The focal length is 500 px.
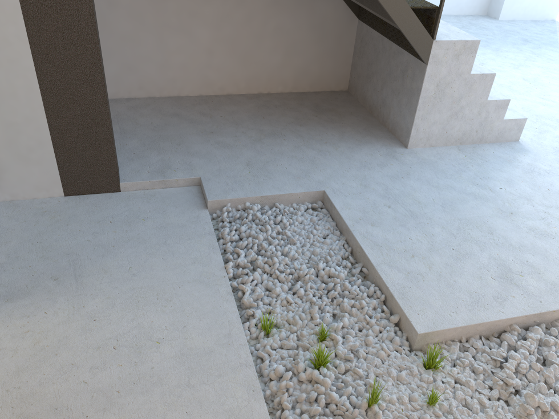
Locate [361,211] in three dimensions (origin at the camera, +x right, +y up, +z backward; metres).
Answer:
(0.47, -0.01, -2.88)

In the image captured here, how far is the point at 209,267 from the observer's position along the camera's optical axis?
2.47m

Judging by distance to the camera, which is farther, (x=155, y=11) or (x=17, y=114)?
(x=155, y=11)

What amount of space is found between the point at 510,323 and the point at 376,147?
66.8 inches

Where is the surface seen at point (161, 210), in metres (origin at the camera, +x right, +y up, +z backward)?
(-0.67, 0.00, -2.86)

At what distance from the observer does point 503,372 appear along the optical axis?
202cm

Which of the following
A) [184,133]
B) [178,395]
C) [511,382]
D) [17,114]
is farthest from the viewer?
[184,133]

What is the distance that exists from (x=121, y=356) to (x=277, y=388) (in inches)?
25.0

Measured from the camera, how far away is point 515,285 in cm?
240

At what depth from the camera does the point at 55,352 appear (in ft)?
6.44

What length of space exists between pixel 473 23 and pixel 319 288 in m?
5.97

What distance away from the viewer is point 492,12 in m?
7.41

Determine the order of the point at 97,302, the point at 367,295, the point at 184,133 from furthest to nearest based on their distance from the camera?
the point at 184,133 > the point at 367,295 > the point at 97,302

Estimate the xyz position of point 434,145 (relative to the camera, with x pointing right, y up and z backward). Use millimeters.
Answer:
(1107, 457, -3655)

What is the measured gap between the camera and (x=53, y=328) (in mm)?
2064

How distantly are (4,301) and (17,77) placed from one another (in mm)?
1095

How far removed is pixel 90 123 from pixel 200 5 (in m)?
1.56

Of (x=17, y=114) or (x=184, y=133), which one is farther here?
(x=184, y=133)

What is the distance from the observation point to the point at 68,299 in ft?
7.27

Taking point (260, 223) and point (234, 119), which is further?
point (234, 119)

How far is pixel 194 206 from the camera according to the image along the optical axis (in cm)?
292

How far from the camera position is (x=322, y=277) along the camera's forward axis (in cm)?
249

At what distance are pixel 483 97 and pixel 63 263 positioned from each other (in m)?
2.88
